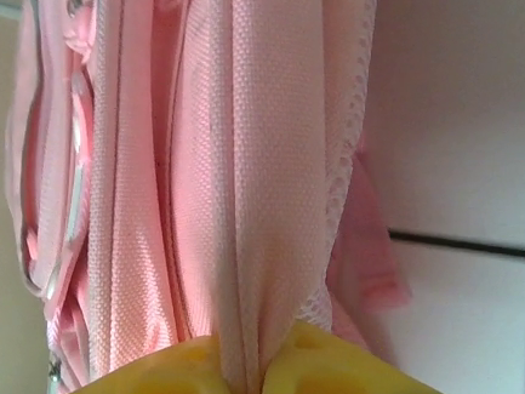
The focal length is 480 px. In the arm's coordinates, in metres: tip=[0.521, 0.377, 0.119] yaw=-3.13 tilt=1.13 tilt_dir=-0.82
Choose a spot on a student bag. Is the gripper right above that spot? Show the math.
Student bag: pixel (235, 121)
Where the gripper would land: (502, 330)
Error right in the picture ≈ 0.021 m, ignoring height (the point only appears left of the landing spot because of the viewpoint)
Error up in the picture ≈ 0.037 m
Picture right, in the arm's axes = (cos(yaw), sin(yaw)) = (cos(-3.13), sin(-3.13)) = (-1.000, -0.012)
Picture up, in the arm's axes = (-sin(yaw), cos(yaw)) = (0.012, -1.000)
Move = error right × picture right + error up × picture up = 0.021 × (-1.000, -0.012) + 0.037 × (0.012, -1.000) = (-0.021, -0.037) m
Goal = tip + move = (0.521, 0.377) + (-0.021, -0.037) = (0.500, 0.340) m
Distance to move = √((-0.021)² + (-0.037)²) = 0.043 m
Lined up (within 0.02 m)? 0.043 ≥ 0.02, so no
